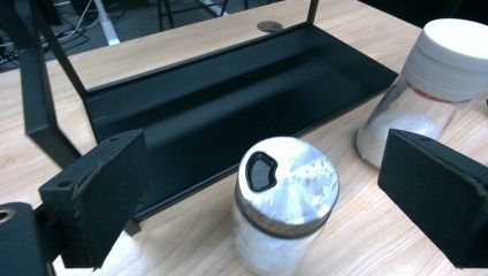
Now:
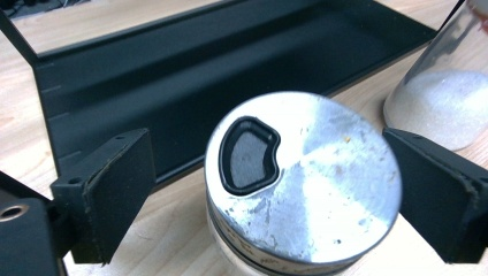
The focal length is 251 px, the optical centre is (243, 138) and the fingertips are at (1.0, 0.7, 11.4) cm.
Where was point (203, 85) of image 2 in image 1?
[218, 117]
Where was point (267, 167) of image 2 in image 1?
[270, 179]
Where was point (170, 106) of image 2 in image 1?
[193, 134]
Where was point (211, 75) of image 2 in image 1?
[224, 109]
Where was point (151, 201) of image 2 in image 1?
[181, 206]
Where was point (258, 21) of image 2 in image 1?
[260, 64]
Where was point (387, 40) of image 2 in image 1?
[362, 83]
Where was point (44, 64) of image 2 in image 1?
[92, 98]
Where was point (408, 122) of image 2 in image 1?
[371, 150]
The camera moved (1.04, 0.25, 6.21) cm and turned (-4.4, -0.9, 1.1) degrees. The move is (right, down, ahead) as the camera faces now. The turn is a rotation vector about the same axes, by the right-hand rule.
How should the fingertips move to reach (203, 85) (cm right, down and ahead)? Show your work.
In image 1: (218, 117)
Lens distortion: small
Corrected for the turn = (218, 117) rotated by (4.4, 0.9, -1.1) degrees = (221, 98)
Parallax in x = 221 − 203 = 18 px
Pixels from centre = 221 − 243 = -22 px
Depth = (focal length × move right − pixels from centre × move ahead) / parallax = (251 × 1.04 − (-22) × 6.21) / 18 = (261.04 − (-136.62)) / 18 = 397.66 / 18 = 22.1 cm
Right of the camera = (x − centre x) × depth / focal length = (203 − 243) × 22.1 / 251 = -3.5 cm
Down from the camera = (y − centre y) × depth / focal length = (85 − 138) × 22.1 / 251 = -4.7 cm
From the fingertips = (right, down, depth) − fingertips = (-3.5, -4.7, 22.1) − (1.0, 0.7, 11.4) = (-4.5, -5.4, 10.7) cm
Between the fingers? no
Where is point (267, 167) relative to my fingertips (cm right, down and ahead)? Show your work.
In image 1: (270, 179)
Lens distortion: small
Corrected for the turn = (270, 179) rotated by (4.4, 0.9, -1.1) degrees = (274, 159)
Parallax in y = 159 − 167 = -8 px, too small to triangulate
Estimated depth ≈ 8.7 cm
Right of the camera = (x − centre x) × depth / focal length = (267 − 243) × 8.7 / 251 = 0.8 cm
Down from the camera = (y − centre y) × depth / focal length = (167 − 138) × 8.7 / 251 = 1.0 cm
From the fingertips = (right, down, depth) − fingertips = (0.8, 1.0, 8.7) − (1.0, 0.7, 11.4) = (-0.2, 0.3, -2.7) cm
Between the fingers? maybe
